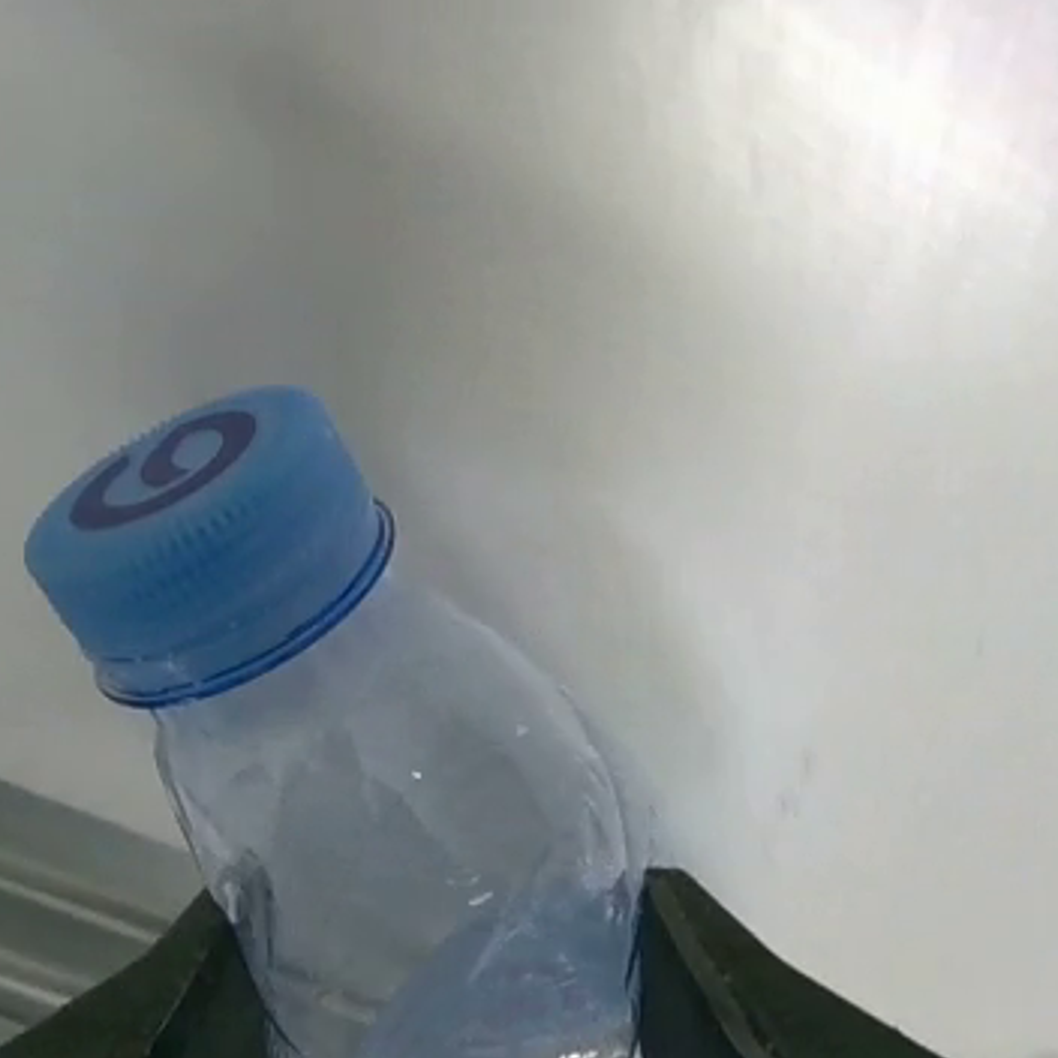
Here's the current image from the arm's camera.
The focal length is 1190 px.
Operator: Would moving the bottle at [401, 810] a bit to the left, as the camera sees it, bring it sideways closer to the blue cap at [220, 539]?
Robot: Yes.
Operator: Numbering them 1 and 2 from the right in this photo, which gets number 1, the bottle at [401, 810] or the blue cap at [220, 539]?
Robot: The bottle.
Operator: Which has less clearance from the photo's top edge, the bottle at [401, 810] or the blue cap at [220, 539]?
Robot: The blue cap.
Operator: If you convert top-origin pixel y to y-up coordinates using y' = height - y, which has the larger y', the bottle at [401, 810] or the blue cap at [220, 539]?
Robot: The blue cap.
